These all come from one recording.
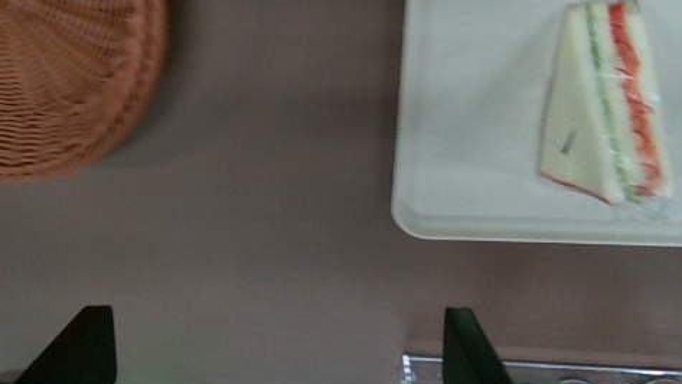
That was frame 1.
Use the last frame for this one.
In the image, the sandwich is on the right.
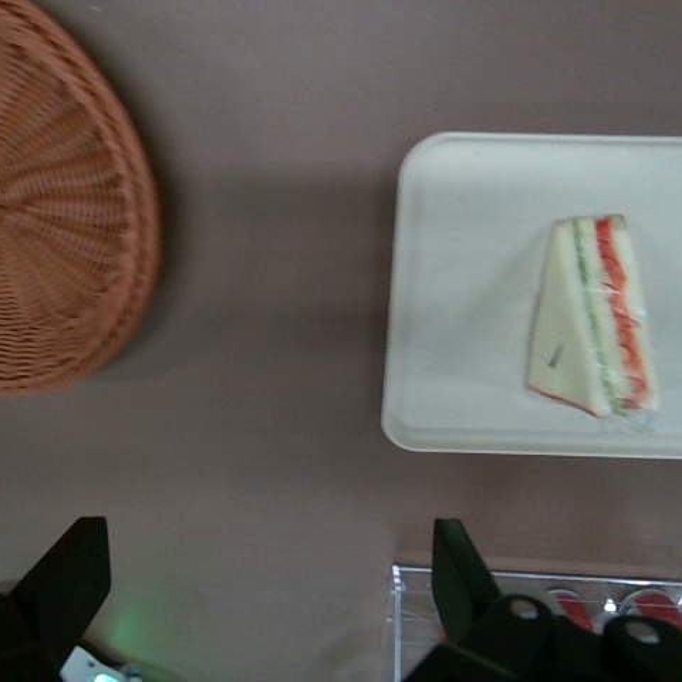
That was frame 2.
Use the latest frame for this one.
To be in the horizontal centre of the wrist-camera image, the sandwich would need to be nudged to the left.
